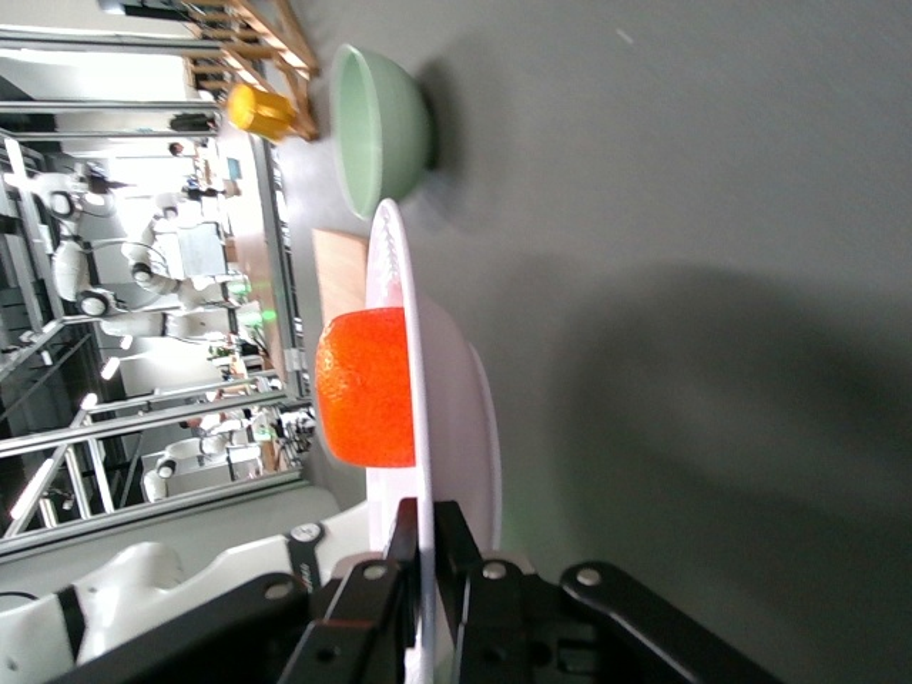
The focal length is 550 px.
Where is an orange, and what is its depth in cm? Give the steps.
Position in the image: (362, 349)
Opposite edges: (357, 312), (368, 465)
Size in pixels = sqrt((368 - 357)^2 + (465 - 312)^2) = 153 px
Physical size: about 5.6 cm
Distance from the camera = focal length * physical size / size in pixels = 550 * 5.6 / 153 = 20.1 cm
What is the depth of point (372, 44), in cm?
54.0
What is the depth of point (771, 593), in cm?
21.4
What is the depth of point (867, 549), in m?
0.178
